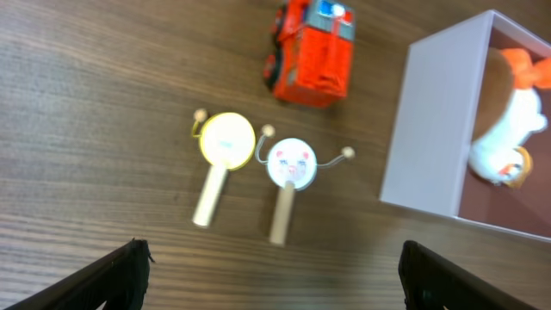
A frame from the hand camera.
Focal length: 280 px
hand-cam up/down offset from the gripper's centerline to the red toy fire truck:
up 3.7 cm
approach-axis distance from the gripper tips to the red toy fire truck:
15.4 cm
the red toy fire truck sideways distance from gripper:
right 2.4 cm
